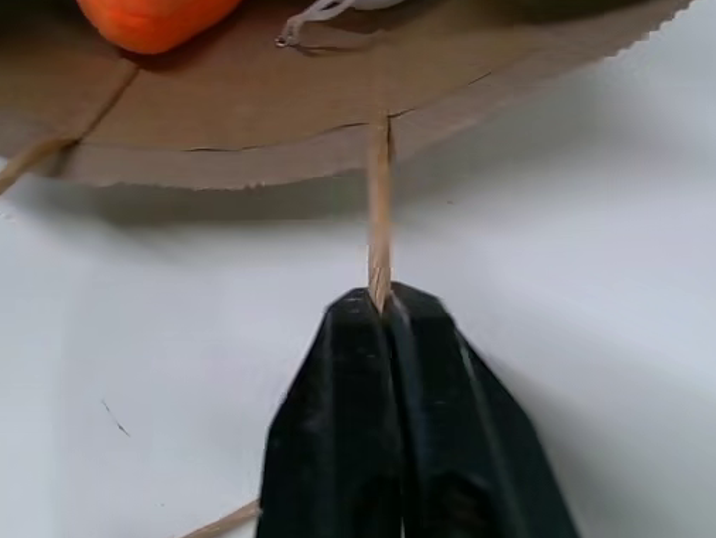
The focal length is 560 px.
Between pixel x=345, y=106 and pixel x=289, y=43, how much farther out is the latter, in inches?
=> 0.9in
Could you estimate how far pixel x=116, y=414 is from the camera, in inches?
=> 5.4in
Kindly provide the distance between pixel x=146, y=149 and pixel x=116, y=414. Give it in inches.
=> 2.6in
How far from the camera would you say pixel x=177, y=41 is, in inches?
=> 5.9in
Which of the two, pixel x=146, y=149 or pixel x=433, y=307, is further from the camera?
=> pixel x=146, y=149
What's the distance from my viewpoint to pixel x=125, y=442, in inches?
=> 5.2in
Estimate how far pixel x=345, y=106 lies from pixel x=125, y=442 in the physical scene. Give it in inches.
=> 3.8in
